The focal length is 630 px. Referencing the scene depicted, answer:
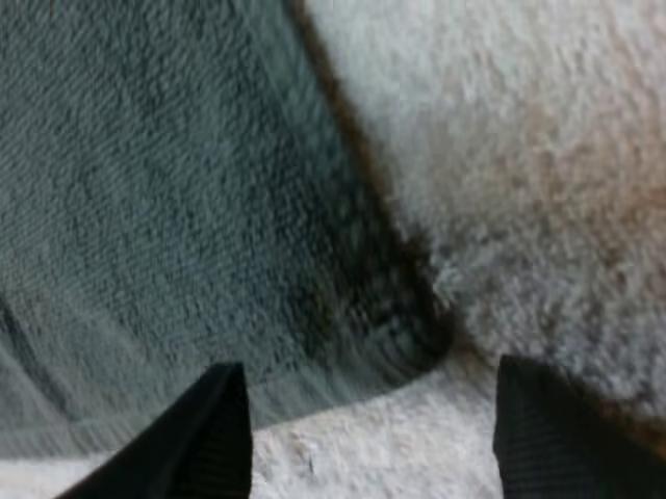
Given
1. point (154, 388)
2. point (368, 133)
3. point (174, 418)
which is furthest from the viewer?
point (154, 388)

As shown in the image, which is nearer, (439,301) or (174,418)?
(174,418)

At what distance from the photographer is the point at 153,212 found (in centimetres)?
15.5

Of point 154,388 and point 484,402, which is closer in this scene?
point 484,402

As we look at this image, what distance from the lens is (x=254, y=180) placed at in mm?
133

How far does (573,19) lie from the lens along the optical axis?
0.302ft

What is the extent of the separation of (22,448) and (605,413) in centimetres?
22.9

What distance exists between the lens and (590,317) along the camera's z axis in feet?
0.349

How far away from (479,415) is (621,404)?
2.7cm

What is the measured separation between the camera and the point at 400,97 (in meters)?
0.111

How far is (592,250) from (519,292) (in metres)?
0.015

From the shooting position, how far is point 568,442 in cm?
10.2

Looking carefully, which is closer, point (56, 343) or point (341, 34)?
point (341, 34)

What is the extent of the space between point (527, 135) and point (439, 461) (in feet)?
0.237

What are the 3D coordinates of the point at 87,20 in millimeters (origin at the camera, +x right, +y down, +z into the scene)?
(-57, -54, 144)

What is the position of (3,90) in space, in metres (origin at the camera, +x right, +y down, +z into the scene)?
(-0.090, -0.045, 0.171)

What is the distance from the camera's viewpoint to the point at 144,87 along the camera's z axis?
0.142 meters

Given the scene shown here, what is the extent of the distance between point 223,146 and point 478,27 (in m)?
0.059

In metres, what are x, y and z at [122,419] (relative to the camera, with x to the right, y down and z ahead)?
(-0.069, 0.051, 0.201)

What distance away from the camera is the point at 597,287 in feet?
0.340

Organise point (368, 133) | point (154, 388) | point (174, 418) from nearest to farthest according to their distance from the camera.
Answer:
point (174, 418) → point (368, 133) → point (154, 388)

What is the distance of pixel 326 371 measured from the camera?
0.469 feet

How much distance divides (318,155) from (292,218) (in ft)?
0.050
